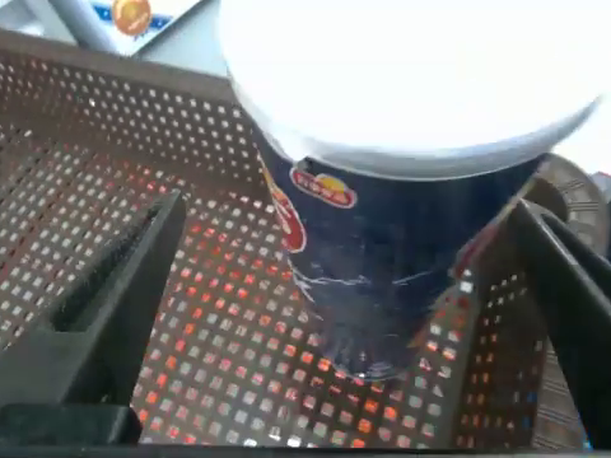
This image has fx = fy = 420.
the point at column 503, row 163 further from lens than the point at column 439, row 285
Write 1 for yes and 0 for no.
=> 0
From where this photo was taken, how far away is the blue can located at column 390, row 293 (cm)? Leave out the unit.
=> 10
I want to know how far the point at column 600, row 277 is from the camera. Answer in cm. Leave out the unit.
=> 9
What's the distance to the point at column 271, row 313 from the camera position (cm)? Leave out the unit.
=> 27
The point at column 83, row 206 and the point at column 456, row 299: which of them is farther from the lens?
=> point at column 83, row 206
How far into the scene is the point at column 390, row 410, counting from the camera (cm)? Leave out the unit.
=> 23
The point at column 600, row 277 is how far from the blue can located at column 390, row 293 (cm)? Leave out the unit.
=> 5
